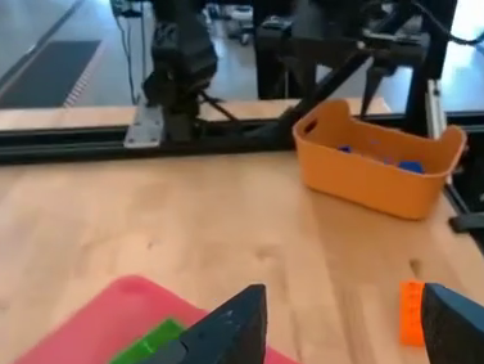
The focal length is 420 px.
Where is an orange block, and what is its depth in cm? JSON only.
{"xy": [411, 335], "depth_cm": 38.6}
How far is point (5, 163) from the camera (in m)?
0.59
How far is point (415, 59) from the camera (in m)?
0.41
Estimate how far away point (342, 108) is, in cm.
60.2
